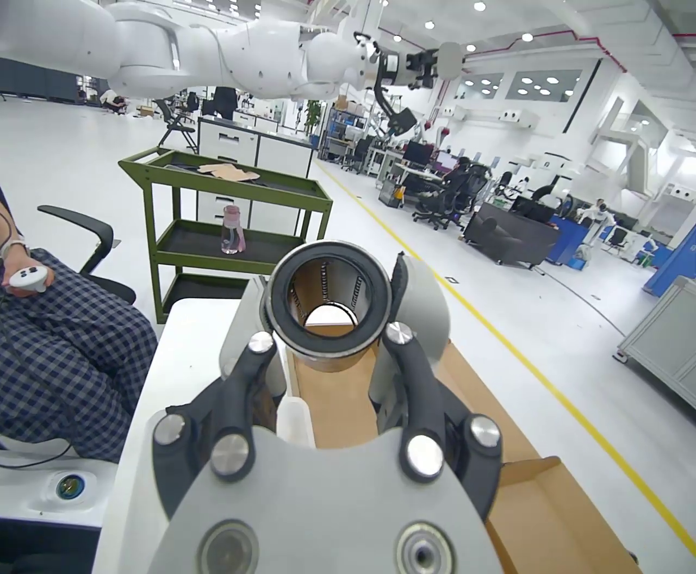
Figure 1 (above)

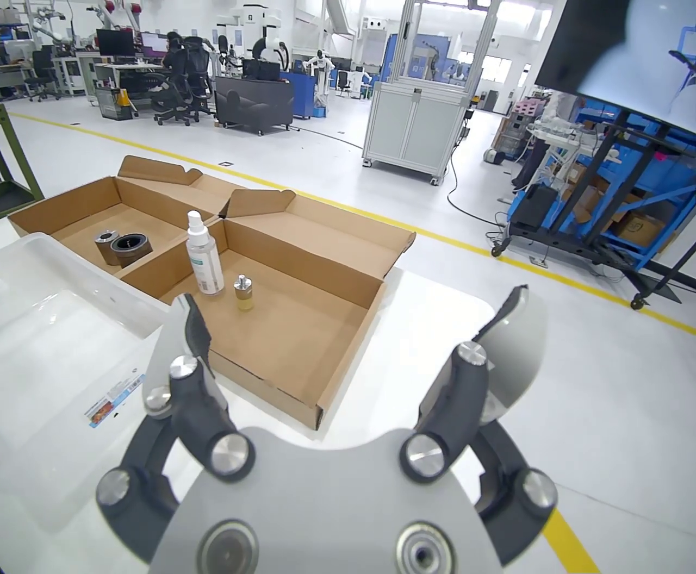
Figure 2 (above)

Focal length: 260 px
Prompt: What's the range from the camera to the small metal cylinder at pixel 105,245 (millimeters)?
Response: Its depth is about 416 millimeters.

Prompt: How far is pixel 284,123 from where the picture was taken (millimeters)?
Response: Estimated at 3465 millimeters.

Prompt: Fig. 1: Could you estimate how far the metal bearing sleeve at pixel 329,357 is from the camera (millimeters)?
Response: 98 millimeters.

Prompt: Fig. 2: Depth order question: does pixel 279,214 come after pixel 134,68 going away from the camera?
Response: No

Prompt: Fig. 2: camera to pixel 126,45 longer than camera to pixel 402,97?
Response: Yes

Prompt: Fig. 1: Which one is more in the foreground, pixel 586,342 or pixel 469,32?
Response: pixel 586,342

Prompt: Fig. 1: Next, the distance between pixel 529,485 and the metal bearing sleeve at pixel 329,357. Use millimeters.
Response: Estimated: 545 millimeters.

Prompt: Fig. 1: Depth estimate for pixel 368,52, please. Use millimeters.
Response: I'd say 432 millimeters.

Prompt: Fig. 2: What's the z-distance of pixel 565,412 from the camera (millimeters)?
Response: I'd say 927 millimeters.

